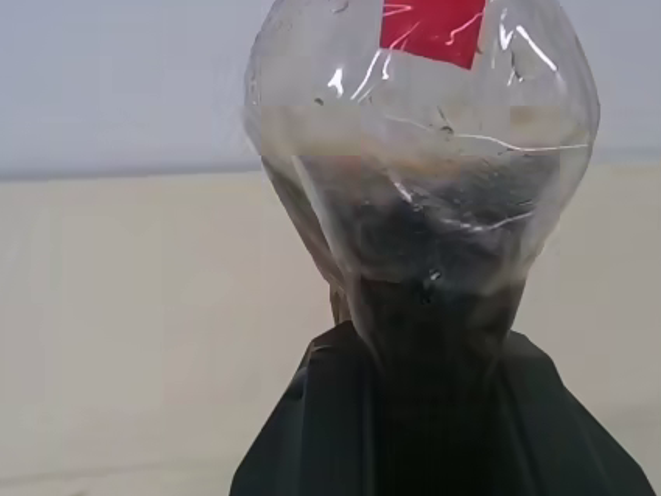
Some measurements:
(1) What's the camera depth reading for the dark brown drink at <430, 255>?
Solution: The range from the camera to the dark brown drink at <430, 255> is 6.3 cm.
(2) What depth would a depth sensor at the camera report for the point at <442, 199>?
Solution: The point at <442, 199> appears at a camera distance of 6.3 cm.
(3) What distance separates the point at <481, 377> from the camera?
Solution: The estimated depth of the point at <481, 377> from the camera is 6.7 cm.
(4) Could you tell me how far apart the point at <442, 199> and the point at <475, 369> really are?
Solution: The vector from the point at <442, 199> to the point at <475, 369> has a length of 1.9 cm.
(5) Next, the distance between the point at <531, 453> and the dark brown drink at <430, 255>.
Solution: Straight-line distance, the point at <531, 453> to the dark brown drink at <430, 255>: 2.3 cm.
